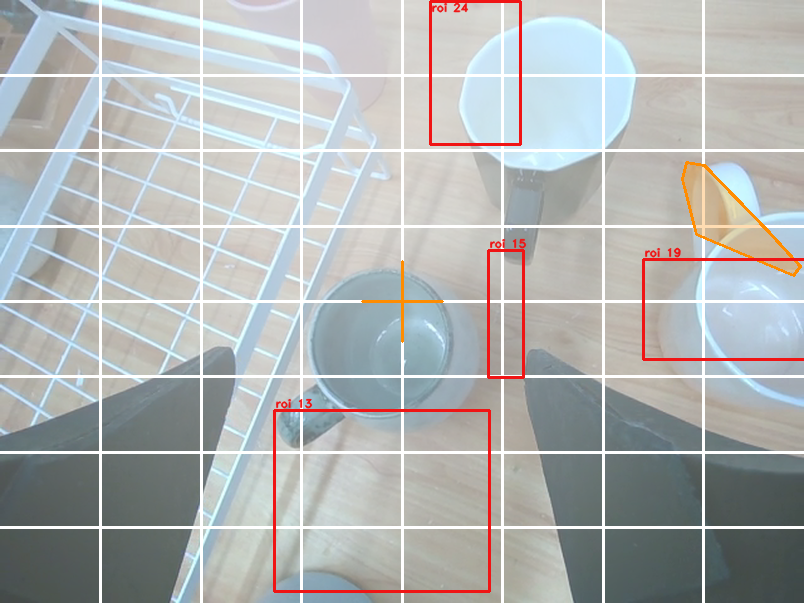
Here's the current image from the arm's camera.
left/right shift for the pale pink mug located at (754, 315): Right by 8.7 inches.
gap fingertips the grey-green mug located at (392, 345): 7.5 inches.
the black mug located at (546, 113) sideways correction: Right by 3.9 inches.
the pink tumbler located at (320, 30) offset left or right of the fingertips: Left by 1.6 inches.
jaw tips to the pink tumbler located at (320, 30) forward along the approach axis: 9.3 inches.
